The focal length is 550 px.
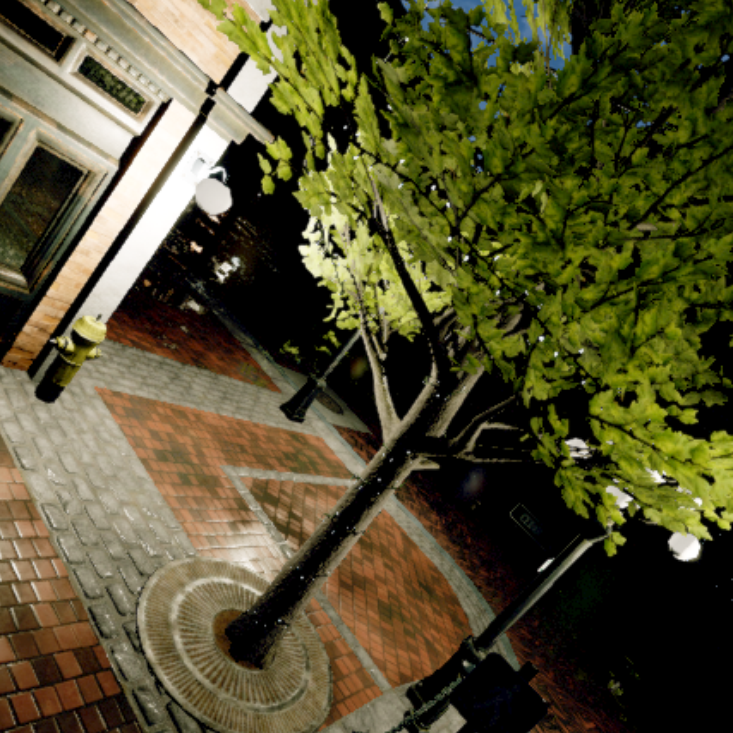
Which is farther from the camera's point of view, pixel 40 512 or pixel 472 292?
pixel 40 512

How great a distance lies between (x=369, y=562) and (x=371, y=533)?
2.79 ft

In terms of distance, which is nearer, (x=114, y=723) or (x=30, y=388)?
(x=114, y=723)

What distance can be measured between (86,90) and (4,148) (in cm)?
81

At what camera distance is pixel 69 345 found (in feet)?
18.0

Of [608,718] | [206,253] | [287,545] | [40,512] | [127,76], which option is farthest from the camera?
[206,253]

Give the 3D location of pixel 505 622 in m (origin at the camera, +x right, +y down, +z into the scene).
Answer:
(1.37, 2.51, 5.07)

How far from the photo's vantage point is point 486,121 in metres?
2.38

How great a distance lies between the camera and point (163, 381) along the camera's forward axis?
7.83m

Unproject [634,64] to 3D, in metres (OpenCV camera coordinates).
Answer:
(0.99, -1.10, 2.07)

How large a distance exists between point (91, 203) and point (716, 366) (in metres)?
22.4

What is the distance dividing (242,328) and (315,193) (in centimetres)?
1025

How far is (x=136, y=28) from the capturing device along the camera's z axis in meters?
4.59

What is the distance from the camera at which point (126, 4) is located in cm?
444

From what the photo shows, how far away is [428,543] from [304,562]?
5.69 meters

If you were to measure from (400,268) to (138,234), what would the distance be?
3215 millimetres

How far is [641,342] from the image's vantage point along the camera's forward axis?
203 centimetres

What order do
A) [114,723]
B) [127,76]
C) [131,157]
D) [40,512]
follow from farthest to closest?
[131,157]
[127,76]
[40,512]
[114,723]

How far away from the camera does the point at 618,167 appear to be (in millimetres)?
2854

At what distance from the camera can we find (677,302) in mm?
2919

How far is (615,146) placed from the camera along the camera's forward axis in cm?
283

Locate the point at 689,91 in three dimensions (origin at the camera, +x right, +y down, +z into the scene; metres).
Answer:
(1.51, -1.26, 2.57)

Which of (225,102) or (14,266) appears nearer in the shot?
(225,102)
